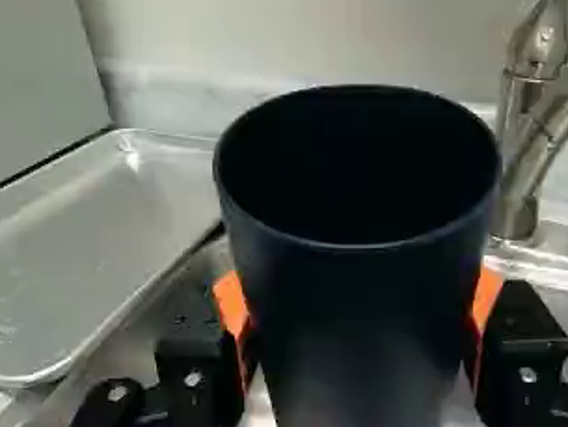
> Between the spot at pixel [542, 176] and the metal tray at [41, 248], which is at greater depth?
metal tray at [41, 248]
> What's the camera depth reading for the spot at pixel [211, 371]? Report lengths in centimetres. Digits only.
13.0
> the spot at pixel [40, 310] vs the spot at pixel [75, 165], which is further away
spot at pixel [75, 165]
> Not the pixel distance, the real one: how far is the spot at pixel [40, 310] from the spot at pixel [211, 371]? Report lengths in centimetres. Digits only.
29.6
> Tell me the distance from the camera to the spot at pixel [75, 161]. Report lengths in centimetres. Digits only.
54.8
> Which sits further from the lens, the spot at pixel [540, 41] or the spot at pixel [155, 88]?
spot at pixel [155, 88]
